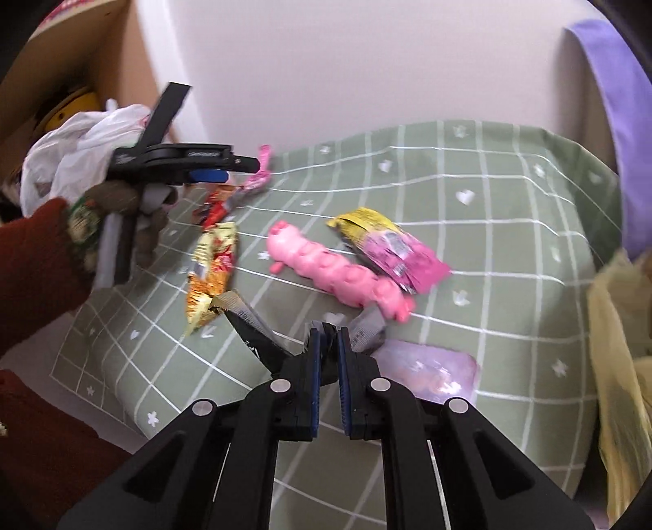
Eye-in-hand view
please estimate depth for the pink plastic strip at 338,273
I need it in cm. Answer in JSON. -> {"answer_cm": 19.4}
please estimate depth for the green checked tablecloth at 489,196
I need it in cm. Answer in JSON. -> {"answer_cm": 19.2}
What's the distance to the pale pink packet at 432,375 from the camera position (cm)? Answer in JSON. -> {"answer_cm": 14.2}
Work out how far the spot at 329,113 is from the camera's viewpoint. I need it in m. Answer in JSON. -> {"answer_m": 0.304}
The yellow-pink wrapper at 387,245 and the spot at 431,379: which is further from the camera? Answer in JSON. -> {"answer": "yellow-pink wrapper at 387,245"}
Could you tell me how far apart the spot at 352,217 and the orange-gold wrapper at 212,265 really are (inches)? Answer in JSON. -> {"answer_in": 5.6}
